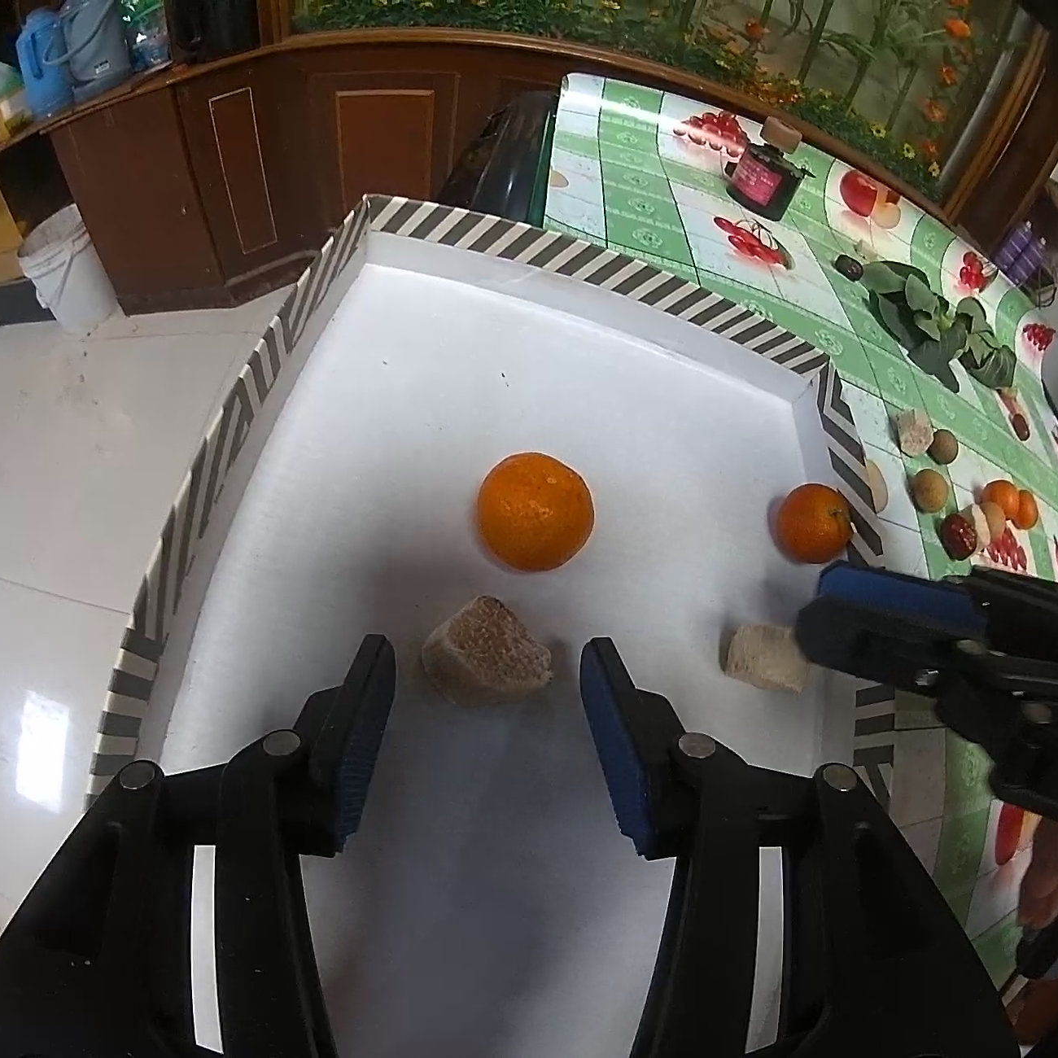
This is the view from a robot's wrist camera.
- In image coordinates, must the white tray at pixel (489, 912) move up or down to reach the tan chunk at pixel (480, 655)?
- up
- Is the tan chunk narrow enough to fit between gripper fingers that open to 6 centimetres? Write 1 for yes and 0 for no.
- 1
